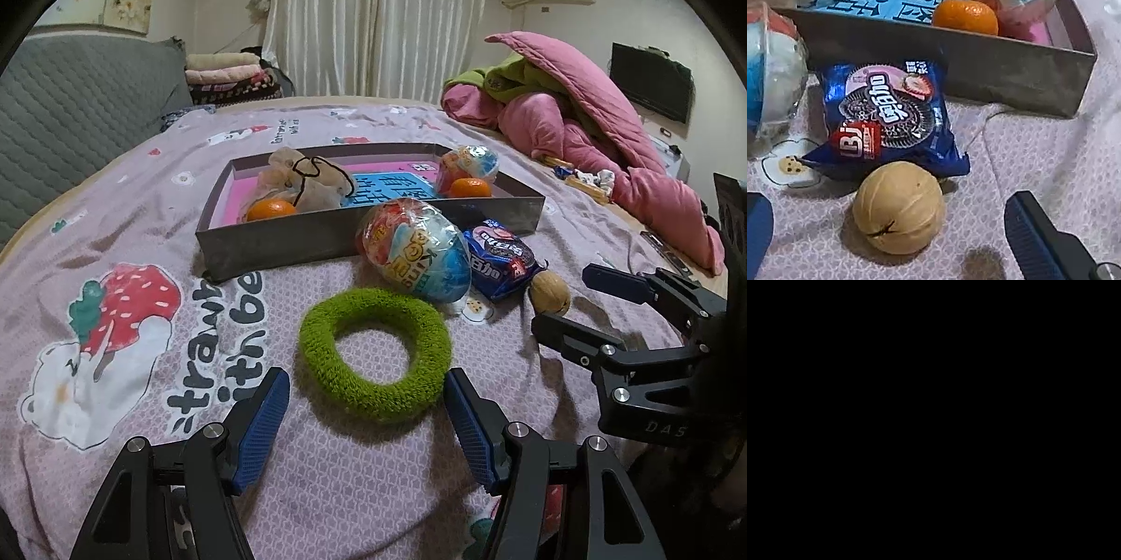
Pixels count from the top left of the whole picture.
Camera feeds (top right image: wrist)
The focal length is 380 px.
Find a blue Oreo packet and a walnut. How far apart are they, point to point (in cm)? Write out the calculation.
Blue Oreo packet: pixel (886, 116), depth ≈ 15.3 cm
Walnut: pixel (899, 209), depth ≈ 12.1 cm
Offset across the image ≈ 2.9 cm
Depth offset = 15.3 - 12.1 = 3.2 cm
Straight-line distance = √(offset across the image² + depth offset²) = √(2.9² + 3.2²) = 4.3 cm
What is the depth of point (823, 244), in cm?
12.9
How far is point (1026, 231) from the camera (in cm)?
9.9
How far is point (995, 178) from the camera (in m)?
0.157
